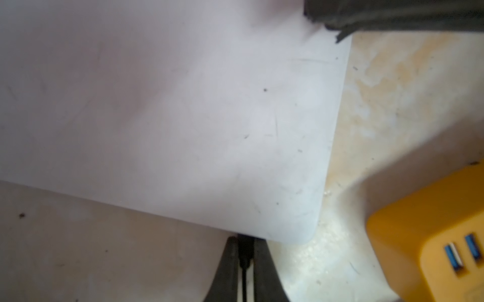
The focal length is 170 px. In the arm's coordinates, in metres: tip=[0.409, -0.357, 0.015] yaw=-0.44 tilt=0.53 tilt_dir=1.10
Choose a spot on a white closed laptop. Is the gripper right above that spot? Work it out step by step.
White closed laptop: pixel (183, 118)
Going straight down, the gripper lands at: (243, 244)
Gap right in the image ~ -0.031 m
Gap up in the image ~ 0.064 m
Image right, in the arm's axes = (cos(yaw), sin(yaw)) = (cos(-0.44), sin(-0.44)) = (0.905, -0.426)
Image up, in the arm's axes = (-sin(yaw), cos(yaw)) = (0.426, 0.905)
Move = gap right * image right + gap up * image up = -0.031 * (0.905, -0.426) + 0.064 * (0.426, 0.905) = (-0.001, 0.071) m
Goal = tip + move = (0.409, -0.357) + (-0.001, 0.071) = (0.408, -0.286) m
Distance to move = sqrt((-0.001)**2 + 0.071**2) = 0.071 m
Lined up (within 0.02 m)? 0.071 >= 0.02, so no
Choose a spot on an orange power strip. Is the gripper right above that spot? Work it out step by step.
Orange power strip: pixel (432, 235)
Going straight down, the gripper lands at: (243, 244)
Gap right in the image ~ 0.080 m
Gap up in the image ~ 0.013 m
Image right, in the arm's axes = (cos(yaw), sin(yaw)) = (cos(-0.44), sin(-0.44)) = (0.905, -0.426)
Image up, in the arm's axes = (-sin(yaw), cos(yaw)) = (0.426, 0.905)
Move = gap right * image right + gap up * image up = 0.080 * (0.905, -0.426) + 0.013 * (0.426, 0.905) = (0.078, -0.022) m
Goal = tip + move = (0.409, -0.357) + (0.078, -0.022) = (0.487, -0.379) m
Distance to move = sqrt(0.078**2 + (-0.022)**2) = 0.081 m
Lined up (within 0.02 m)? 0.081 >= 0.02, so no
